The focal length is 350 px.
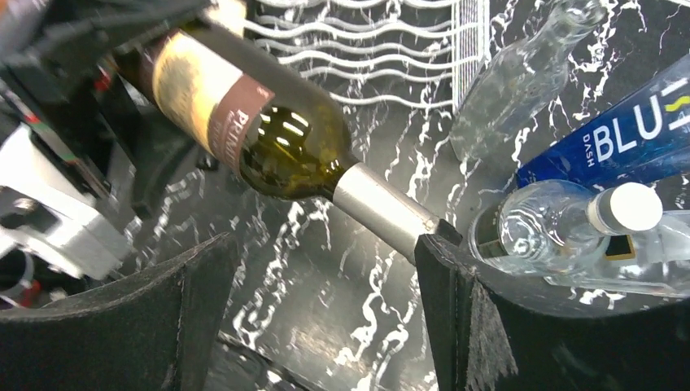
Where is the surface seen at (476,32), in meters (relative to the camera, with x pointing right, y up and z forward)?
(0.146, 0.185, 0.390)

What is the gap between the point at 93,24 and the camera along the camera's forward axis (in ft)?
0.584

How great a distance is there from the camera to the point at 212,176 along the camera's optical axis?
0.496m

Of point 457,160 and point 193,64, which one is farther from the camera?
point 457,160

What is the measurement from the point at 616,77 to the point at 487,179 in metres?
0.243

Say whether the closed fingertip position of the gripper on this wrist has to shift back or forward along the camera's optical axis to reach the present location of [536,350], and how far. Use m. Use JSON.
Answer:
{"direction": "back", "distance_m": 0.090}

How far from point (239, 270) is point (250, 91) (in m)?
0.328

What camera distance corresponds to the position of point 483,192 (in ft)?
1.551

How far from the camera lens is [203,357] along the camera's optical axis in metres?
0.113

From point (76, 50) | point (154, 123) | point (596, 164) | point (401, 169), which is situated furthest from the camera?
point (401, 169)

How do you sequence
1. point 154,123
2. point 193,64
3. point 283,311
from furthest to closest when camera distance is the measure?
point 283,311
point 154,123
point 193,64

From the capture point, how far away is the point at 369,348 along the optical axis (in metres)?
0.441

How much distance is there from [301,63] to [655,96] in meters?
0.418

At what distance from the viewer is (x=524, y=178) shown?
1.483 ft

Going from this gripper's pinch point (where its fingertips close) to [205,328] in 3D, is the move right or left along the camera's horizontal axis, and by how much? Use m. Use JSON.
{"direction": "left", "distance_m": 0.038}

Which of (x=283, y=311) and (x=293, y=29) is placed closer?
(x=283, y=311)

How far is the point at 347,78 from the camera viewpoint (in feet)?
1.691

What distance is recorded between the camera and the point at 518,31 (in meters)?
0.518

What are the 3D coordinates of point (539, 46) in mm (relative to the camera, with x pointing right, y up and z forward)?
(151, 119, 273)

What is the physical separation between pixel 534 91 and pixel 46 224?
342 mm

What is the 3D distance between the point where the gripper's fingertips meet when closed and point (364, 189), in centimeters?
5.1

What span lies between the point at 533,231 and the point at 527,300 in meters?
0.278

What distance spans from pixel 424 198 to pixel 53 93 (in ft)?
1.305

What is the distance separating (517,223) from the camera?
0.333m

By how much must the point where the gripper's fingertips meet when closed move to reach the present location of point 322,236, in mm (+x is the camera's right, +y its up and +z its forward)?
(-23, -32, 323)

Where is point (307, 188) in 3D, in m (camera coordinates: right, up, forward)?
(-0.021, 0.006, 0.200)

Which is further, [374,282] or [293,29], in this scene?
[293,29]
